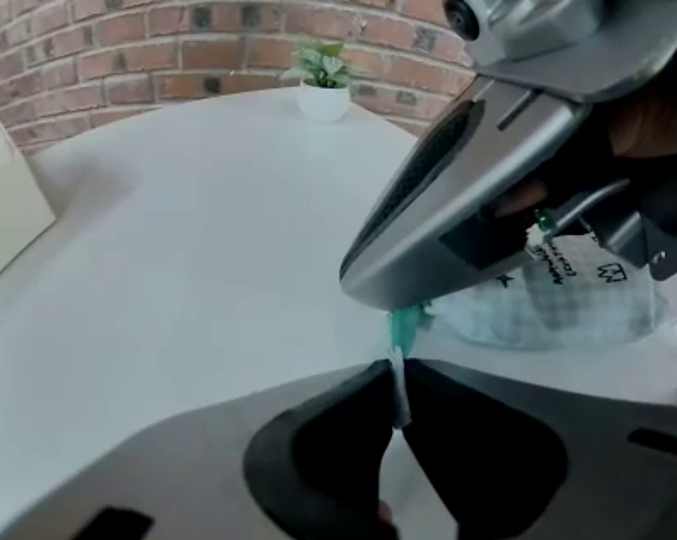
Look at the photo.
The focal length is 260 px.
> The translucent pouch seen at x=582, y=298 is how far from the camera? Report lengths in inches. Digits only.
4.0
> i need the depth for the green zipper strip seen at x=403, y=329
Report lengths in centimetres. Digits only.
11.8
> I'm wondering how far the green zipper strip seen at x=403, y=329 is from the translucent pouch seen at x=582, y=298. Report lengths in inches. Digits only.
4.0
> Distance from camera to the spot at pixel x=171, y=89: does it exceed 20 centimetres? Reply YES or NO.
YES
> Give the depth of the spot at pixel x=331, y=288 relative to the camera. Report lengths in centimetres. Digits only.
14.0
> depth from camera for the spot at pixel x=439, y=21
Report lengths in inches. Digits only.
11.1
